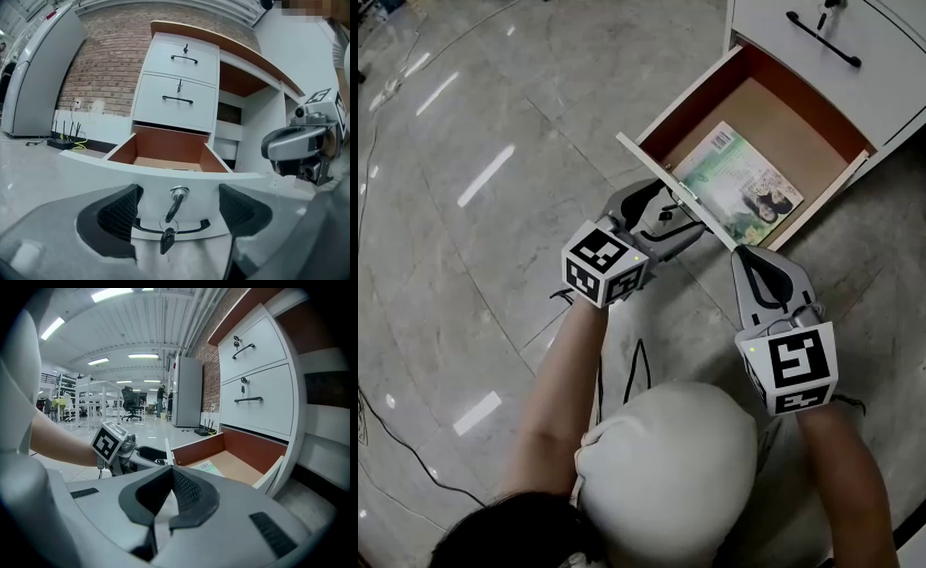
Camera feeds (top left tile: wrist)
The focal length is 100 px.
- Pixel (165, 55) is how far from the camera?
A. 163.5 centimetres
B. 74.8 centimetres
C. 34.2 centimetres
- C. 34.2 centimetres
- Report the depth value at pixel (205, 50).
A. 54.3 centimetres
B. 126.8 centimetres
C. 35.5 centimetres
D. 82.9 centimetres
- C. 35.5 centimetres
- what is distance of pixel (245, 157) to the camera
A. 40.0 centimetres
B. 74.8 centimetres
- B. 74.8 centimetres
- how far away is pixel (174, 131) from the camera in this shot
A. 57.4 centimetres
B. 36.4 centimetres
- B. 36.4 centimetres
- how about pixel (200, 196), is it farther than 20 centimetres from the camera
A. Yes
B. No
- B. No
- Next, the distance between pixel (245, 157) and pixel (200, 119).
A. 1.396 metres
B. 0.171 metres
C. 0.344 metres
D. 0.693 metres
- D. 0.693 metres
